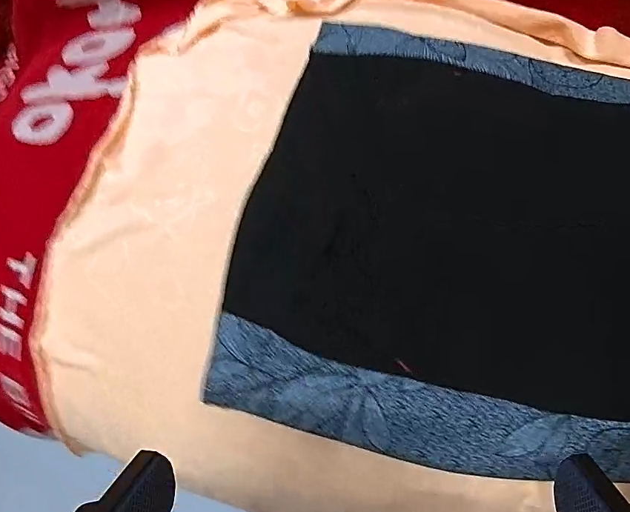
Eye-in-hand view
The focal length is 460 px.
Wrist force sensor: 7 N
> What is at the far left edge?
It is red fabric with white lettering on it.
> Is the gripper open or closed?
Open, fingers wide apart
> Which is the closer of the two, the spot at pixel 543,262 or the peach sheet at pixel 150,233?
The spot at pixel 543,262
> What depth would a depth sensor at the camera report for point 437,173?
About 32.9 cm
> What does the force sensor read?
The wrist force sensor reads 7 N.
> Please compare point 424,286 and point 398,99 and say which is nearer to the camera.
Point 424,286
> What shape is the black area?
Roughly rectangular
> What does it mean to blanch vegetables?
Boil briefly, then chill quickly
